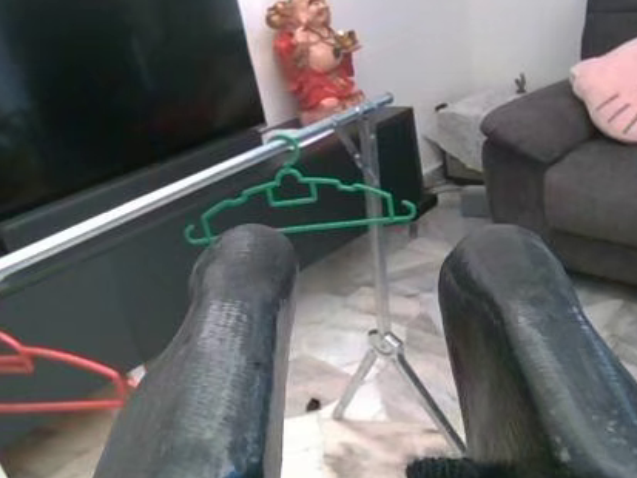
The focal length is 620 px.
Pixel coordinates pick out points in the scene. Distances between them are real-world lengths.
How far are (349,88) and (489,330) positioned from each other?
1.82 m

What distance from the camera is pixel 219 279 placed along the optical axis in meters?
0.08

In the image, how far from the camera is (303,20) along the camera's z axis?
5.762ft

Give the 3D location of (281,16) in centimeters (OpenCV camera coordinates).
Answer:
(-10.5, -63.2, 175.8)

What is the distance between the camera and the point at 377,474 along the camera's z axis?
1186 mm

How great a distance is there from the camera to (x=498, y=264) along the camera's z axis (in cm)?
8.4

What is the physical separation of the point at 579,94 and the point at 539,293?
5.293ft

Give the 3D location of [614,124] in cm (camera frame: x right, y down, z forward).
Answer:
(69.6, -26.9, 144.1)

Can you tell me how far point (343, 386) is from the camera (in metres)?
1.43

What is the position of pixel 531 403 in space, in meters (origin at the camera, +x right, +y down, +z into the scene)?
(0.022, 0.017, 0.065)

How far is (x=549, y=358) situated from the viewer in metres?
0.07

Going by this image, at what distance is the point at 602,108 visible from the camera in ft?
4.78

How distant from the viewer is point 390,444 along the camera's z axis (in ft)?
4.07

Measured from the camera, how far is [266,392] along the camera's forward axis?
0.07m
